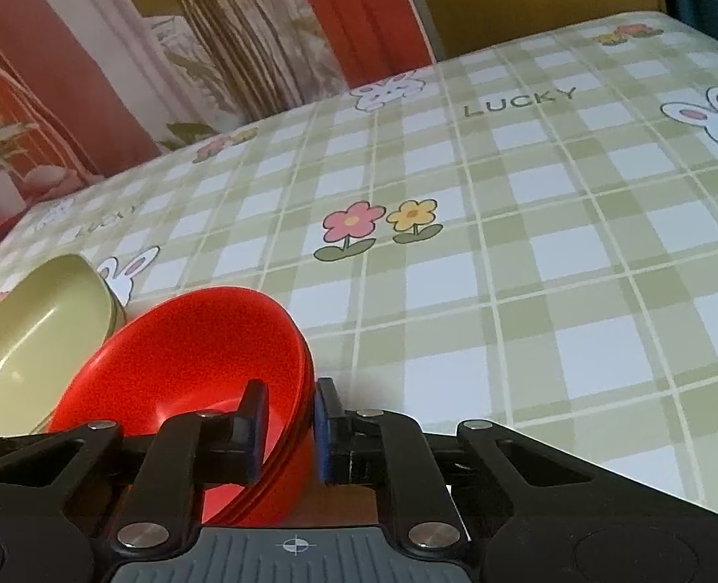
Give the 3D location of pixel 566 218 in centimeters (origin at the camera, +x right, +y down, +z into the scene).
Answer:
(11.1, -3.7, 24.4)

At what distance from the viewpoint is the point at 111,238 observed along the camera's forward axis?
43.0 cm

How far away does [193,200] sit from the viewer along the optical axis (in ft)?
1.377

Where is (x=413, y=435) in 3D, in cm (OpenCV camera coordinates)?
(1.1, 2.7, 9.0)

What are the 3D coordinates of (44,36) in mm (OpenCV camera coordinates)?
(-389, -327, 471)

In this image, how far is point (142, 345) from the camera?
0.606 ft

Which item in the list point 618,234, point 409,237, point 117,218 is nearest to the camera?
point 618,234

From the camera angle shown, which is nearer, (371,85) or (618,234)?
(618,234)

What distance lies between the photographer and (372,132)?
1.293 ft

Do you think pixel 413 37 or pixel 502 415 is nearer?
pixel 502 415

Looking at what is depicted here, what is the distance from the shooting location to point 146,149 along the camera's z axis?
626mm

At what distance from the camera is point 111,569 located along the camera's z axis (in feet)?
0.158

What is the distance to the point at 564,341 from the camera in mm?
193

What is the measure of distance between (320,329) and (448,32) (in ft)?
1.352

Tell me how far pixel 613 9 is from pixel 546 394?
502 mm

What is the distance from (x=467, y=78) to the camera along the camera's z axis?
0.415 meters

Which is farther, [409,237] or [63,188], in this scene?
[63,188]

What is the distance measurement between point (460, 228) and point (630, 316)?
0.359ft

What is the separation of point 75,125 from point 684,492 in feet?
2.433

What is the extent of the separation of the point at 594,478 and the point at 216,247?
31.5 centimetres

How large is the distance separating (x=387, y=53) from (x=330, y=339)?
40.2 cm

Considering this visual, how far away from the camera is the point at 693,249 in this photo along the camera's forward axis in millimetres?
196

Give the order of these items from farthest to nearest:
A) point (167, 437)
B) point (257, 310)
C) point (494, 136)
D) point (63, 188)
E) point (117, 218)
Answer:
point (63, 188)
point (117, 218)
point (494, 136)
point (257, 310)
point (167, 437)
